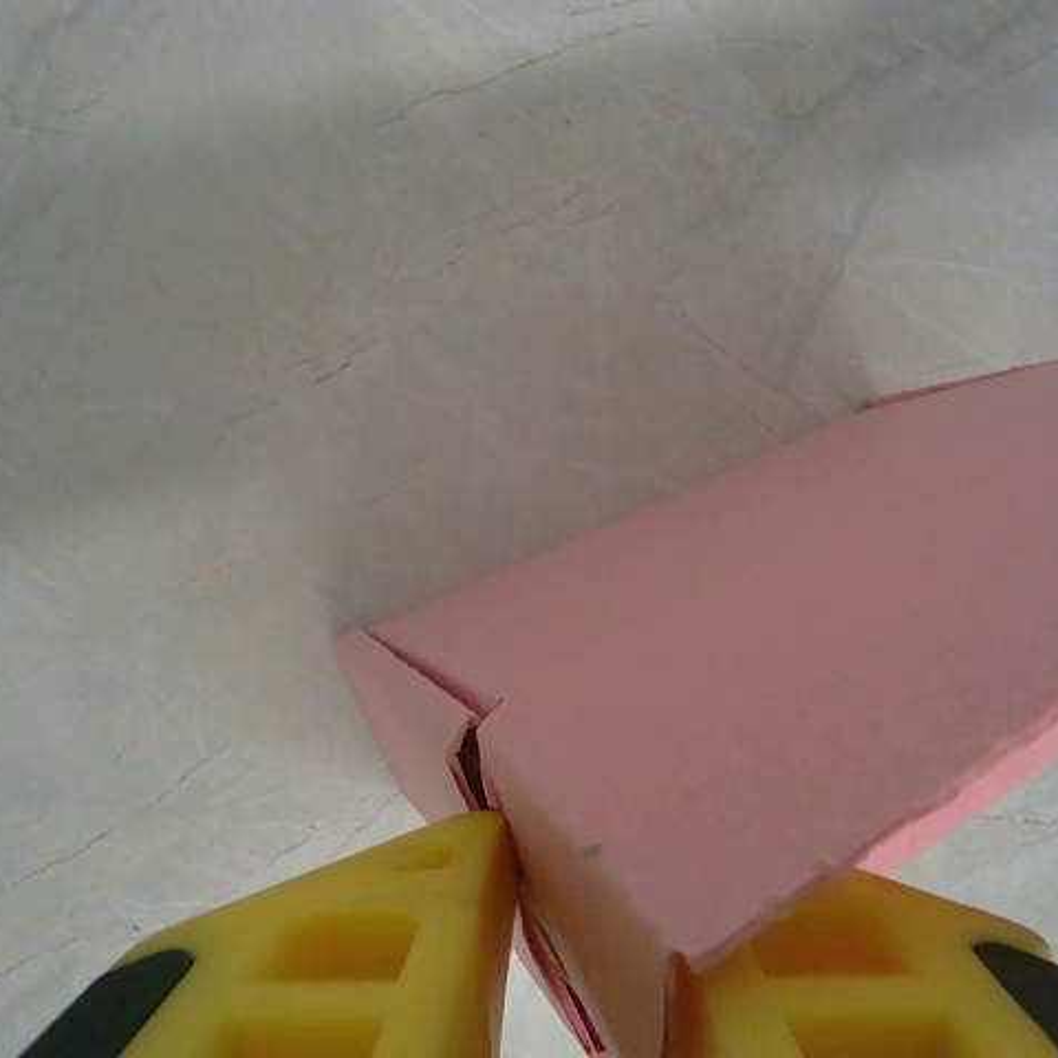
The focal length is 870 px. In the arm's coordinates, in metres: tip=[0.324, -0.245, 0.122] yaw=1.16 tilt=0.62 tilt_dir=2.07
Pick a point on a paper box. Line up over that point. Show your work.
Paper box: at (748, 693)
Going straight down, the gripper lands at: (386, 706)
Gap right in the picture ~ 0.015 m
Gap up in the picture ~ 0.018 m
Picture right, in the arm's axes = (cos(yaw), sin(yaw)) = (cos(1.16), sin(1.16)) = (0.399, 0.917)
Picture up, in the arm's axes = (-sin(yaw), cos(yaw)) = (-0.917, 0.399)
Move = gap right * picture right + gap up * picture up = 0.015 * (0.399, 0.917) + 0.018 * (-0.917, 0.399) = (-0.011, 0.021) m
Goal = tip + move = (0.324, -0.245) + (-0.011, 0.021) = (0.313, -0.224) m
Length of the move = sqrt((-0.011)**2 + 0.021**2) = 0.024 m
Lined up already (within 0.02 m)? 0.024 >= 0.02, so no
